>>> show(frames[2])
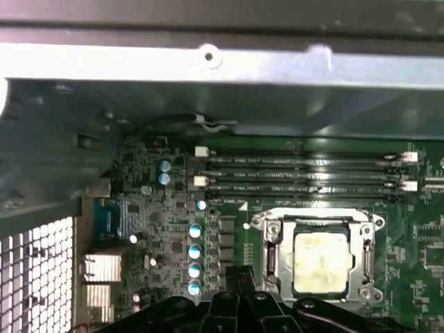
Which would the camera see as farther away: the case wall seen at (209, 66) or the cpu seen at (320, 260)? The cpu.
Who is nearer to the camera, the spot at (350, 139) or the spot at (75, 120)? The spot at (75, 120).
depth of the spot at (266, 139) 208 millimetres.
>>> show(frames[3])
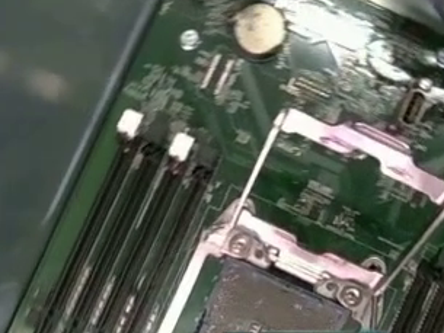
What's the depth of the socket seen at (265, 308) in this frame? 219 millimetres.
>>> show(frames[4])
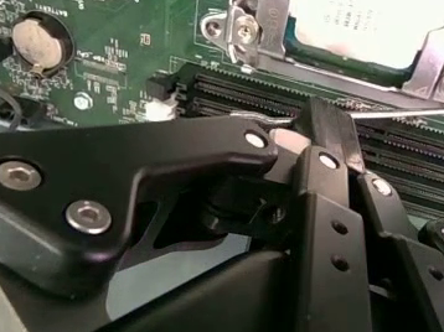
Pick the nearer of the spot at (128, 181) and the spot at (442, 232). The spot at (128, 181).
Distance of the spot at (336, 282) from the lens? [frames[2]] 201 millimetres.
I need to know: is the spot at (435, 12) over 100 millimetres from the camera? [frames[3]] Yes.
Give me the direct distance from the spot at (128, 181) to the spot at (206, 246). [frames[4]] 36 millimetres.
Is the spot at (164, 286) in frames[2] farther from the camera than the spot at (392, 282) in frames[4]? Yes.
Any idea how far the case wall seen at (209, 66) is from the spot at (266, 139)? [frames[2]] 155 millimetres.
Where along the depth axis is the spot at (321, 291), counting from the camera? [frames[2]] 200 millimetres.
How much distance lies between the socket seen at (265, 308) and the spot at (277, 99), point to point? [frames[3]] 82 millimetres.
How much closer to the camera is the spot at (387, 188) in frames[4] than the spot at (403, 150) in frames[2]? 84 millimetres.
